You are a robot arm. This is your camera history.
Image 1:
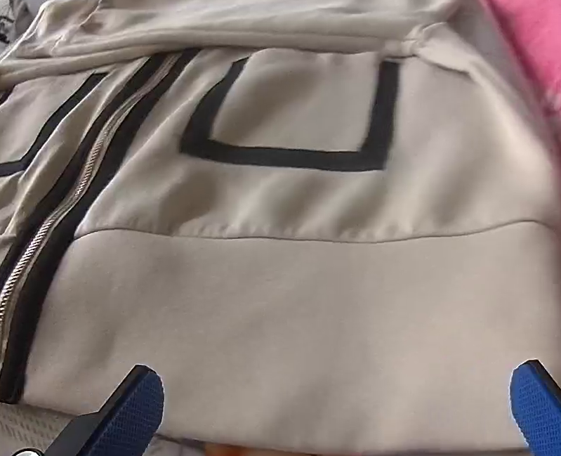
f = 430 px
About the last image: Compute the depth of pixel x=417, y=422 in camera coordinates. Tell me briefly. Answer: Somewhere near 12.4 centimeters.
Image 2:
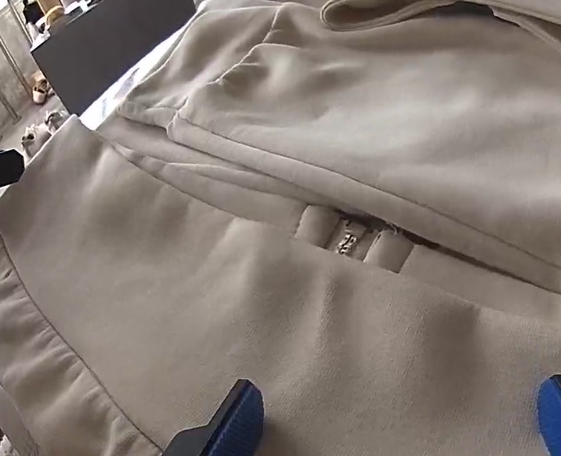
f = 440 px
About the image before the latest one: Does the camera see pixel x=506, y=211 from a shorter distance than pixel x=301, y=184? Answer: yes
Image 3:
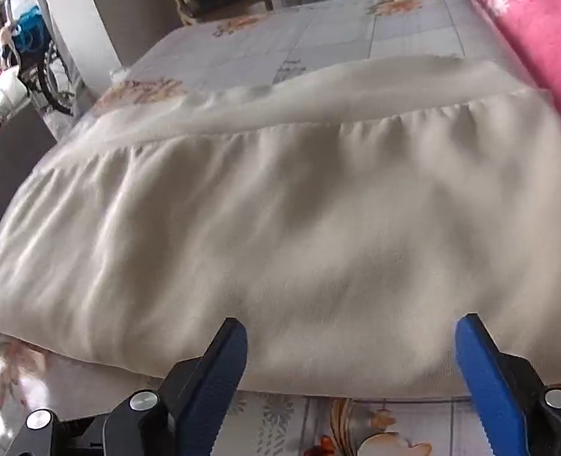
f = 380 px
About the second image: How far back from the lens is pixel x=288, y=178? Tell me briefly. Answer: 17.4 centimeters.
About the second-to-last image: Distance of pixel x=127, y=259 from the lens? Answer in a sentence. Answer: Pixel x=127, y=259 sits about 19.1 centimeters away.
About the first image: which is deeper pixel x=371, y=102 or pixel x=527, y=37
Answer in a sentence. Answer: Pixel x=527, y=37 is further away.
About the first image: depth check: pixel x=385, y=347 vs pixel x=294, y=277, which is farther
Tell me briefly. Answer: Pixel x=294, y=277, by depth.
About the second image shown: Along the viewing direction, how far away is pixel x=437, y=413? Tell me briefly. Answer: Depth: 10.4 centimeters.
